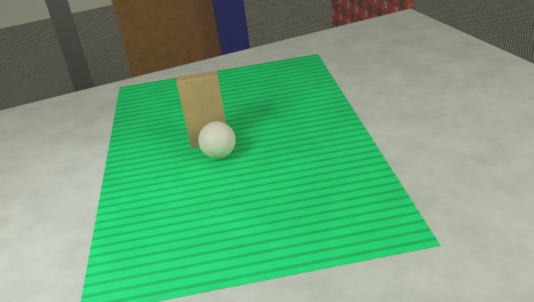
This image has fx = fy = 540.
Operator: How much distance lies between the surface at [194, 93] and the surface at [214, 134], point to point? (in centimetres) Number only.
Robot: 7.3
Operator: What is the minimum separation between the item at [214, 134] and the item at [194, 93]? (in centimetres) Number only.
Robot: 0.4
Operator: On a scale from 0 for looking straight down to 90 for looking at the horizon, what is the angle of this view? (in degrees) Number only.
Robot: 58
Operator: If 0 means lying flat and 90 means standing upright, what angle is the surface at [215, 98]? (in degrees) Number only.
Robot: 90
